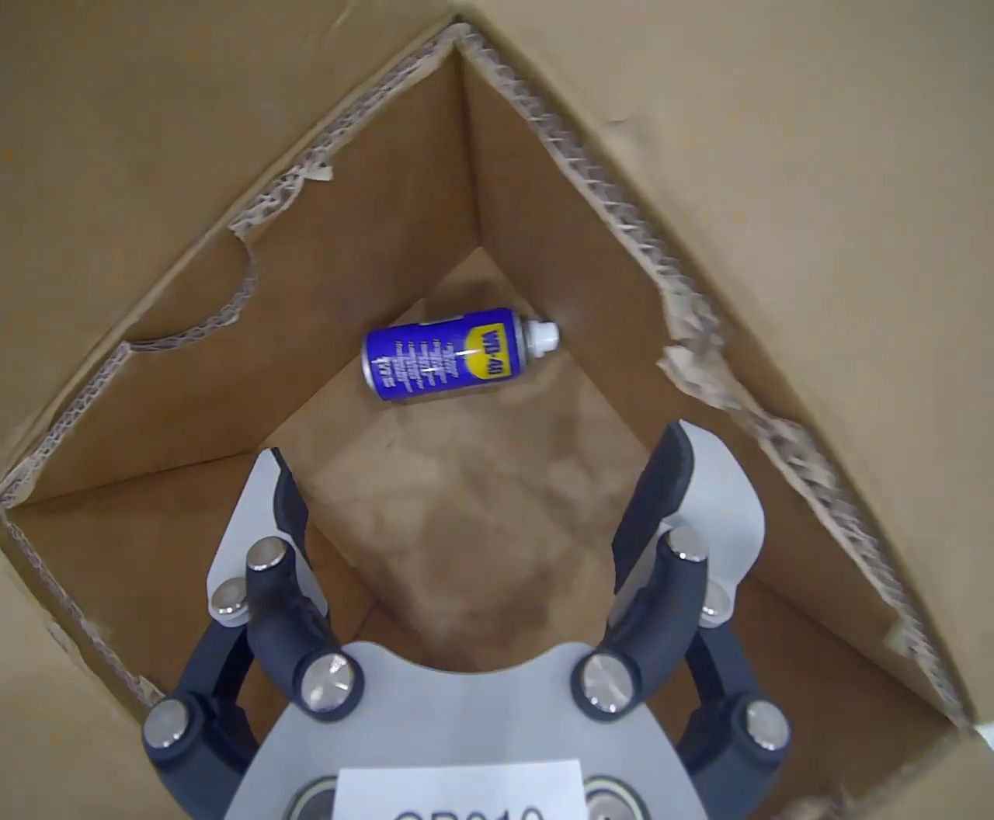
Q: i wonder if the blue spray can at (477, 349) is wider than 70 millimeters
A: No
Q: I need the length of the blue spray can at (477, 349). Answer in a sentence.
A: At its longest, the blue spray can at (477, 349) measures roughly 117 millimeters.
Q: If I'm looking through this camera, how far away is the blue spray can at (477, 349)? Answer in a sentence.
A: In this image, the depth of the blue spray can at (477, 349) is roughly 214 millimeters.
